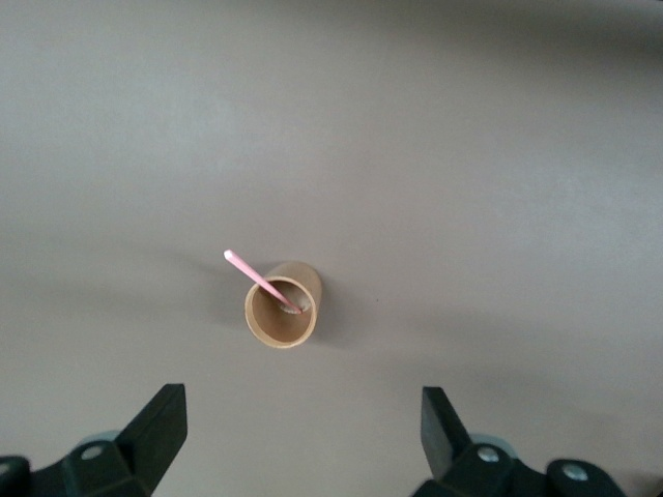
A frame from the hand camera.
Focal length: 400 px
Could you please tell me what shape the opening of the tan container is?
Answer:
Round, like a circle.
does the spot at pixel 284,351 sit further than 1.1 metres away from the lens
Return a boolean.
Answer:
False
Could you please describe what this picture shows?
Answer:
A tan, cup-like container with a thin pink stick-like object in it sits on a plain greyish surface, with two black gripper fingers visible at the bottom of the view.
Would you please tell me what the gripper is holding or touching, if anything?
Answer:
The gripper isn't holding or touching anything.
Tell me how far it is between the spot seen at 261,281 and the spot at pixel 281,435. (Unit: metres)
Answer:
0.30 metres.
what is distance of the spot seen at 261,281 to the camera
(Unit: metres)
Answer:
0.44 metres.
